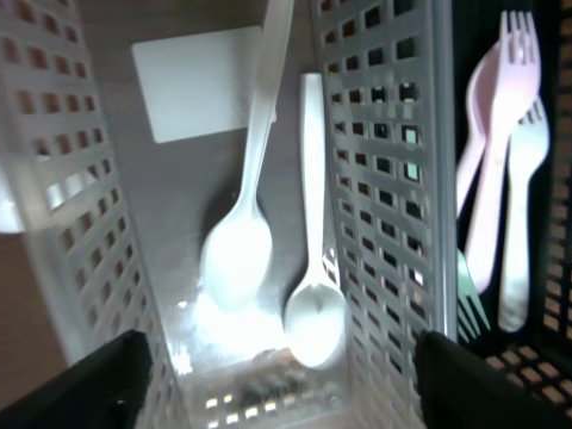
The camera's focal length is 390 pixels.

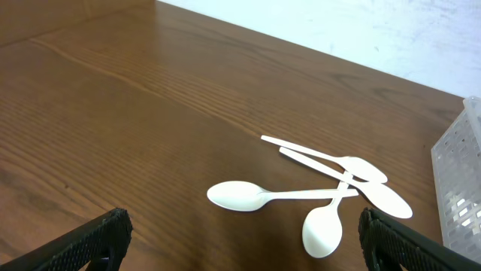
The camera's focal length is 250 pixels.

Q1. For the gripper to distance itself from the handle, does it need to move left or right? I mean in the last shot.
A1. left

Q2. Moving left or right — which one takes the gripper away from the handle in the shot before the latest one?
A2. left

